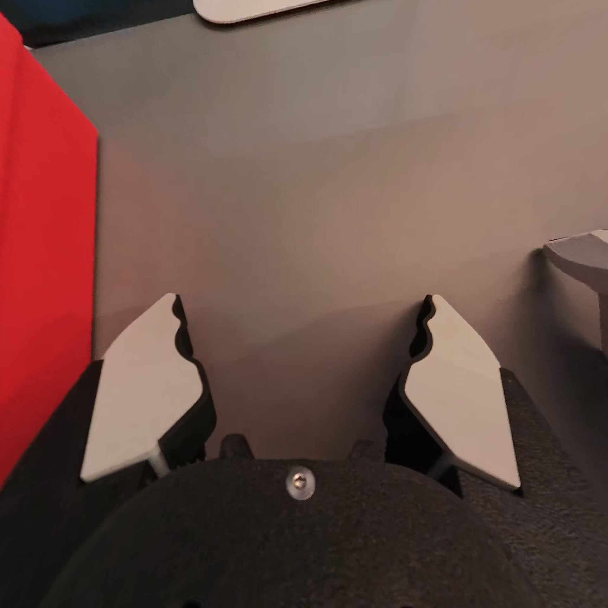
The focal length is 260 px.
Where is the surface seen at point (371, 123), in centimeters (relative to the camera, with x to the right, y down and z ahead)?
(4.3, -11.6, 16.3)

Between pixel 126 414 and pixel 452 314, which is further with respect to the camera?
pixel 452 314

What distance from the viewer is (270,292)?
14.7 cm

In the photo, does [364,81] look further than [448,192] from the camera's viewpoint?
Yes

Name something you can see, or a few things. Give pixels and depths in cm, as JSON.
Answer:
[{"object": "red block", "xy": [39, 197], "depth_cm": 12.8}]

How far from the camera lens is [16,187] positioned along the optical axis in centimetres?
11.7

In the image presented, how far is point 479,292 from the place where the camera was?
0.136 m

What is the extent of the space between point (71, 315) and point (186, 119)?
5.82 inches

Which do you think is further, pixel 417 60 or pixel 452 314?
pixel 417 60

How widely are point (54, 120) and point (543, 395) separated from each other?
29.7 cm

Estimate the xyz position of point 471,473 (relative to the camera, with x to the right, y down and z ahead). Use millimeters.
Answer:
(36, 37, 55)

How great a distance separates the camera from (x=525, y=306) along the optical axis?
0.132 m

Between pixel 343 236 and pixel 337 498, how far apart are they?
0.422 feet

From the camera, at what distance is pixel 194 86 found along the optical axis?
0.183m

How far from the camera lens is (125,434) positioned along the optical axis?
6.0 cm

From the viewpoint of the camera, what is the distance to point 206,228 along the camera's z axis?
15.9 cm

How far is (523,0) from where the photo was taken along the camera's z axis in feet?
0.560

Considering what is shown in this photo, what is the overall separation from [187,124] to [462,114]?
180 mm
